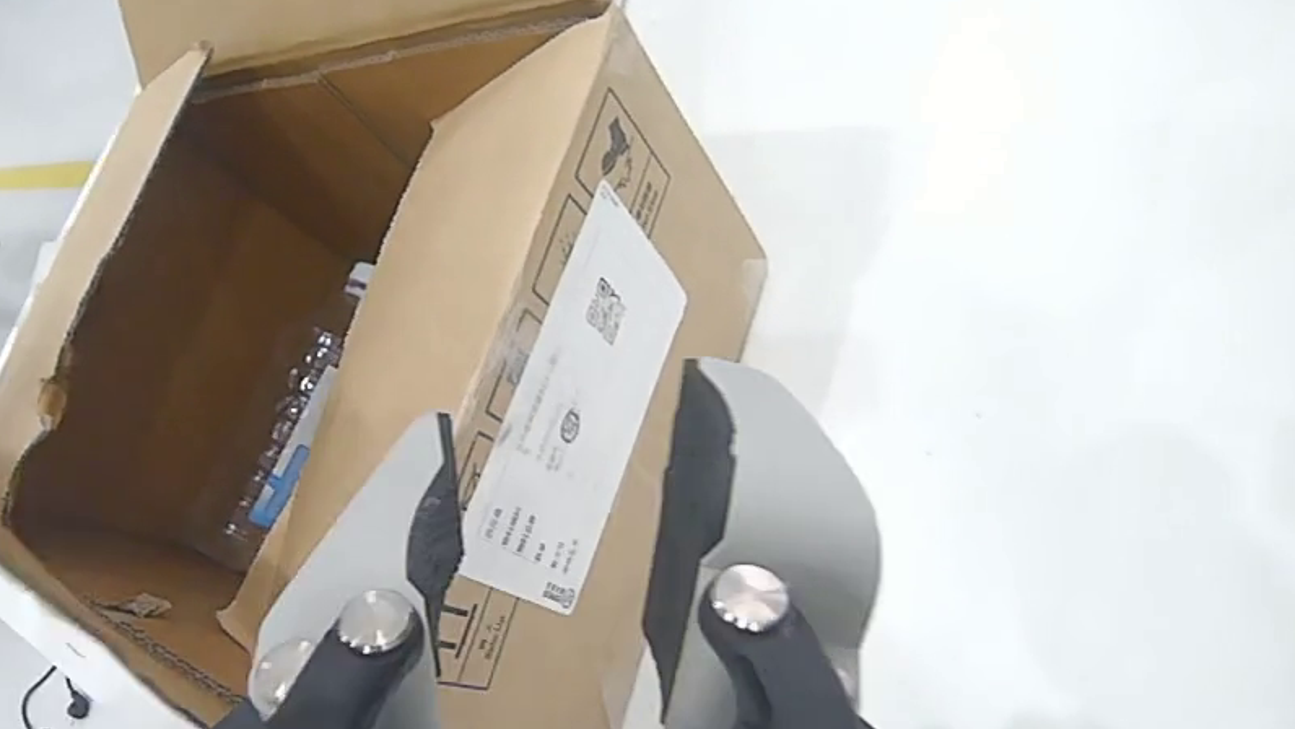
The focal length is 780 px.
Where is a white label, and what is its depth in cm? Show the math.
Location: (578, 404)
Edges: (508, 592), (641, 231)
Apparent span = sqrt((641 - 508)**2 + (592 - 231)**2) = 385 px
Actual span ~ 12.6 cm
Distance from the camera = focal length * actual span / apparent span = 780 * 12.6 / 385 = 25.5 cm
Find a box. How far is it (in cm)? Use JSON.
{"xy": [391, 57], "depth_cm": 28.0}
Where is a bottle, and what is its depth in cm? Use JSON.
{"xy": [296, 386], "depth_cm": 48.0}
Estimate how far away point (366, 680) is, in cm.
8.1
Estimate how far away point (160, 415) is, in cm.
45.1
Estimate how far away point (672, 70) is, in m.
0.432
